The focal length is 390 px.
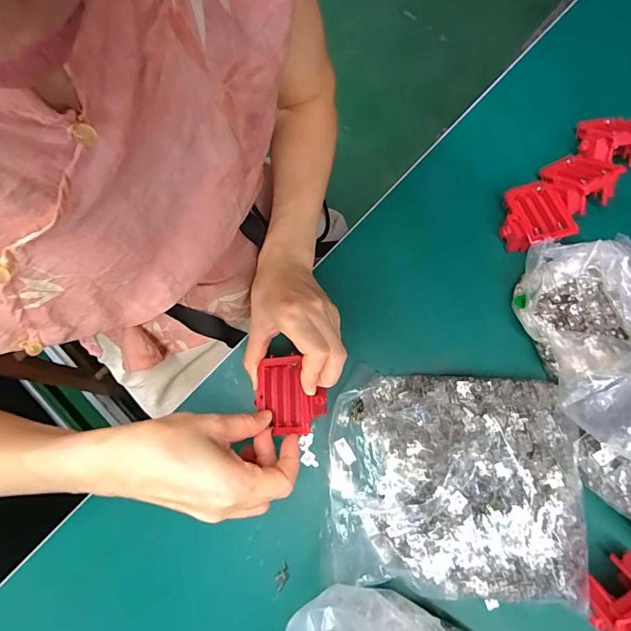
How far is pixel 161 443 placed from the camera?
26.6 centimetres

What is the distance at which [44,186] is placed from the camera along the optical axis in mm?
220

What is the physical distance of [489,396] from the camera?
33.8 centimetres

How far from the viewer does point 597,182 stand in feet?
1.177

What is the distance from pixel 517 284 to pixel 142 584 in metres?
0.461

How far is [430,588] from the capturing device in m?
0.330

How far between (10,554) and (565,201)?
707 mm

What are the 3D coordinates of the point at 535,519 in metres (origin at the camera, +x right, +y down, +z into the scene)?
(0.174, 0.160, 0.305)

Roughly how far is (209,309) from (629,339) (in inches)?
16.12

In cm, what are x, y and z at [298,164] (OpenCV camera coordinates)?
(-1.6, -15.7, 40.1)

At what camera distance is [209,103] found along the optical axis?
260 millimetres

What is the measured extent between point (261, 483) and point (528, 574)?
22.1 cm

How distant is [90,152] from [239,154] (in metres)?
0.115

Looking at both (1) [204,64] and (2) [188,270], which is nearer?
(1) [204,64]

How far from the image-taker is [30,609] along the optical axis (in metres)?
0.372

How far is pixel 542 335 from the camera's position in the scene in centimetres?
35.4

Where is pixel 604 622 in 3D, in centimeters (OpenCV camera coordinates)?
(23.0, 24.3, 30.7)

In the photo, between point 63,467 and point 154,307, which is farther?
point 154,307

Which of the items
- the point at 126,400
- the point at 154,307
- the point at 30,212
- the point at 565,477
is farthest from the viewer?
the point at 126,400

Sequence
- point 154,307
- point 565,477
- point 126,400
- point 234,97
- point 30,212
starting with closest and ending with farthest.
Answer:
point 30,212
point 234,97
point 565,477
point 154,307
point 126,400

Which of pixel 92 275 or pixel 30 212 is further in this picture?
pixel 92 275

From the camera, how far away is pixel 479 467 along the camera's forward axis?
12.93 inches

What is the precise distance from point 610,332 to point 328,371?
0.266 meters
